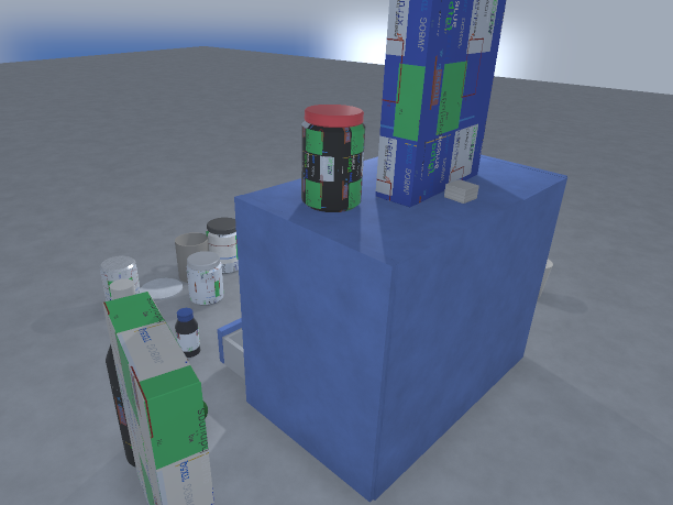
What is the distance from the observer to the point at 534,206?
0.814 m

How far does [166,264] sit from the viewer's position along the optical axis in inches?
53.54

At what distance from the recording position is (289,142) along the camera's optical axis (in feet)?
8.245

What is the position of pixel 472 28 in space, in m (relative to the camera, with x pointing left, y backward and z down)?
(-0.186, -0.704, -0.307)

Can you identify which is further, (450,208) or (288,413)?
(288,413)

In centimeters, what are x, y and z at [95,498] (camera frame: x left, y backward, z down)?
(34.4, -73.1, 35.1)

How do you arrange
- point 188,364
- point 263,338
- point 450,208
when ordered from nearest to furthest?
point 188,364 < point 450,208 < point 263,338

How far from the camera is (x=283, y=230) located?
2.246 ft

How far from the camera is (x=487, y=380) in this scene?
3.069 ft

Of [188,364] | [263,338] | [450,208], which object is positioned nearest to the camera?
[188,364]

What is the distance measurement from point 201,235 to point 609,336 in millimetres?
988

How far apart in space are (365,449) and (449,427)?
224 mm

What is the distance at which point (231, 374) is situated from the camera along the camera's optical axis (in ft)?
3.208

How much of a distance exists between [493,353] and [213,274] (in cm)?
62.2

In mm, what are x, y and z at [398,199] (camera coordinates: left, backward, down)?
(-89, -737, -76)

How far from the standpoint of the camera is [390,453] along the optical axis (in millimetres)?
727

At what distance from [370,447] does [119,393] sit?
0.356 metres

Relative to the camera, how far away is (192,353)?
1019mm

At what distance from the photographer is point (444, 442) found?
0.843m

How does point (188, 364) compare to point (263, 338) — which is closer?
point (188, 364)

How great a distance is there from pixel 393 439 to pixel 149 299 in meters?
0.380

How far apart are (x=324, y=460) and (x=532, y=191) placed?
0.529 meters
